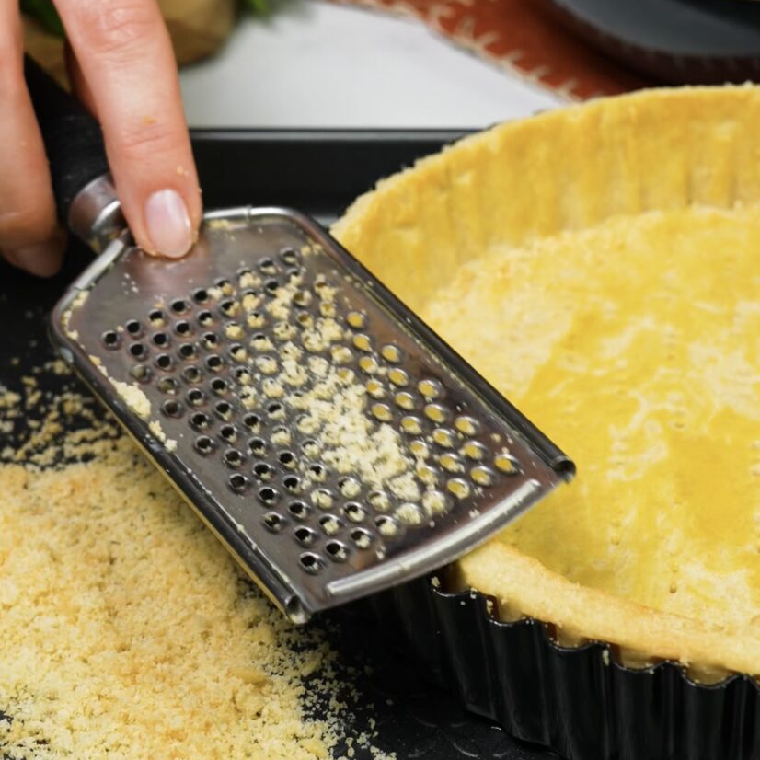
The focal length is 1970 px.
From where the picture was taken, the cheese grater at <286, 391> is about 416 millimetres away.
